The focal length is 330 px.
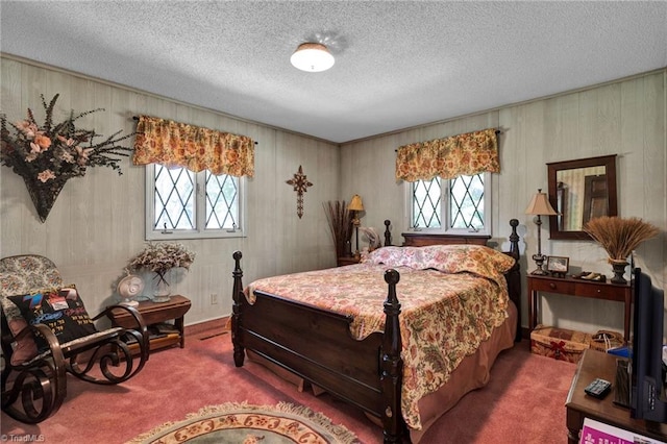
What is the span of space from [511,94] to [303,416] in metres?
3.49

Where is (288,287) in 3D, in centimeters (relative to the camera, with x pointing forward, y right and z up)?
(267, -36, -52)

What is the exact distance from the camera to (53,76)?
9.41 ft

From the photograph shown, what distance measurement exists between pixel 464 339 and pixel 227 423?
5.43 feet

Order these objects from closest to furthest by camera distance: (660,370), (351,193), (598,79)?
(660,370), (598,79), (351,193)

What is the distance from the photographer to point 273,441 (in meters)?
1.90

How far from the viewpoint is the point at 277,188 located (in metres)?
4.64

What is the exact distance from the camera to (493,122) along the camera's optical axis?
12.6 ft

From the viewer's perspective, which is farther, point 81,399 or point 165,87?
point 165,87

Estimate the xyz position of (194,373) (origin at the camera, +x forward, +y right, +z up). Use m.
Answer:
(2.77, -1.16, -1.27)

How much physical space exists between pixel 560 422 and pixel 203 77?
3.78m

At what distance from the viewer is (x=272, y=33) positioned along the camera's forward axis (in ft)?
7.67

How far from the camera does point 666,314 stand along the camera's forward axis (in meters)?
2.85

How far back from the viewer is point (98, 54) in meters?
2.63

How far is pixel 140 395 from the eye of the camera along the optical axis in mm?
2410

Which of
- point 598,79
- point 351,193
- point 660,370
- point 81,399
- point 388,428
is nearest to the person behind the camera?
point 660,370

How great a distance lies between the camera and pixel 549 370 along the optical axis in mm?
2789

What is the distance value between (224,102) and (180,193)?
3.70ft

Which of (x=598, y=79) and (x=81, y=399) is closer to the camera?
(x=81, y=399)

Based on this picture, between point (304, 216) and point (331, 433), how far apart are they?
3.33 meters

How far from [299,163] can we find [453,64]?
2.66 meters

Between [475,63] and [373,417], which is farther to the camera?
[475,63]

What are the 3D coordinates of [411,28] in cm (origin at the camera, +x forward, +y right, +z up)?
(226, 53, 132)
